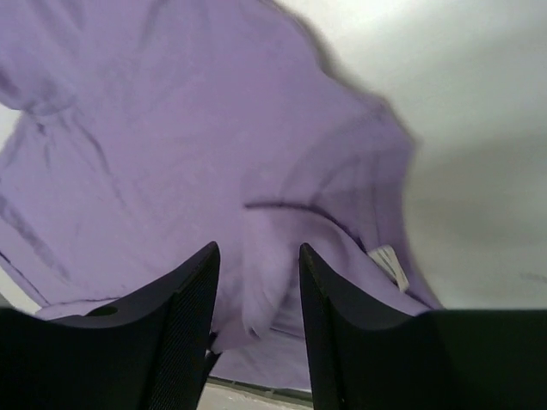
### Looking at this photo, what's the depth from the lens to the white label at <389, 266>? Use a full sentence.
Along the camera's viewing axis, the white label at <389, 266> is 209 millimetres out.

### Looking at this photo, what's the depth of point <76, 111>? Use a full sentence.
Along the camera's viewing axis, point <76, 111> is 265 millimetres out.

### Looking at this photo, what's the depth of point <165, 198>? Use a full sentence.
Along the camera's viewing axis, point <165, 198> is 273 millimetres out.

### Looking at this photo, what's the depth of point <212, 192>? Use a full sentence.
Along the camera's viewing axis, point <212, 192> is 245 millimetres out.

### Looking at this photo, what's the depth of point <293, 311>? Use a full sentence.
Along the camera's viewing axis, point <293, 311> is 268 millimetres out.

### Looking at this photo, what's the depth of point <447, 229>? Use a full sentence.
Along the camera's viewing axis, point <447, 229> is 180 millimetres out.

